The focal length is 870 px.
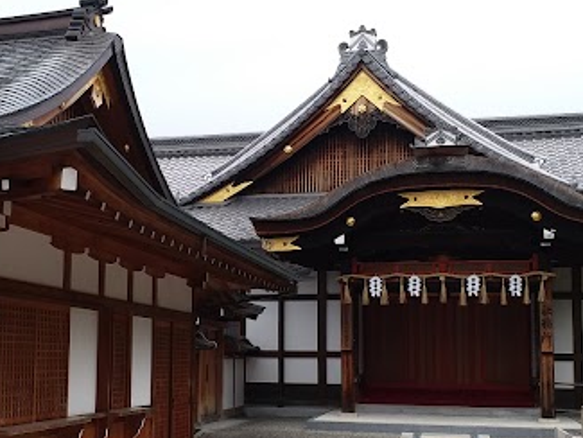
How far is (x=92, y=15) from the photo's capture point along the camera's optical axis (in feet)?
35.2

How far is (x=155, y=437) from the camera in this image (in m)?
11.1

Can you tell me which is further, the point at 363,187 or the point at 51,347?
the point at 363,187

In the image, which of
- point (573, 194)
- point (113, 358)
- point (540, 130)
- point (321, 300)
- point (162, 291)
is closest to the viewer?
point (113, 358)

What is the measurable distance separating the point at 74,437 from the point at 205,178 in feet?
60.1

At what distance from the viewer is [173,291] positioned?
1207 centimetres

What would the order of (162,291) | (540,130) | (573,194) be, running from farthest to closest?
(540,130), (573,194), (162,291)

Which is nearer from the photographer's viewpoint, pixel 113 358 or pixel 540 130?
pixel 113 358

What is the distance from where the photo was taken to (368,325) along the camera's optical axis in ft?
67.6

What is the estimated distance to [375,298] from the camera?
19272 millimetres

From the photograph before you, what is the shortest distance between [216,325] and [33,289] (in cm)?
938

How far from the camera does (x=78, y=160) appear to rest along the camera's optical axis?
572 cm

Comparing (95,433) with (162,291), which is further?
(162,291)

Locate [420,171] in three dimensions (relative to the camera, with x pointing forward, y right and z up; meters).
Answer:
(17.24, 2.48, 0.91)

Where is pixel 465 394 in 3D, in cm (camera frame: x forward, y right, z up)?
(1985, 390, -395)

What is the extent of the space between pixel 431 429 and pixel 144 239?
9830 mm

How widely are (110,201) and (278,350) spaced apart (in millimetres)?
14095

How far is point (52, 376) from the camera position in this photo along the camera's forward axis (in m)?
8.10

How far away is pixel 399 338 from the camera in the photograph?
20.5 m

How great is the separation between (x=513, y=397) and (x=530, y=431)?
340cm

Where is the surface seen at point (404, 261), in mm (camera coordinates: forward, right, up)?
(18452, 2344, -894)

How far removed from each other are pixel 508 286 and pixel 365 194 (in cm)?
346

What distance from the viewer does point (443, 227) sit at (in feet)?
61.2
